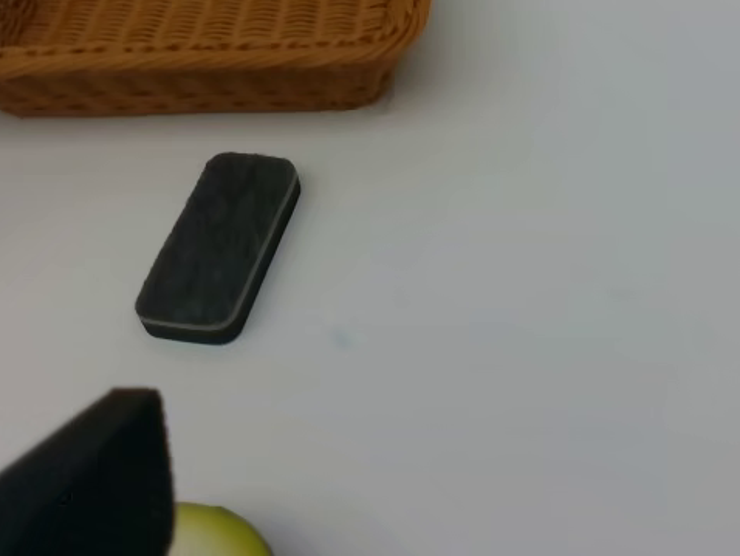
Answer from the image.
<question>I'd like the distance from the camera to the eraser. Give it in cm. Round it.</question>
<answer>47 centimeters.</answer>
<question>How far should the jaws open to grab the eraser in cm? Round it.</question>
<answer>5 centimeters.</answer>
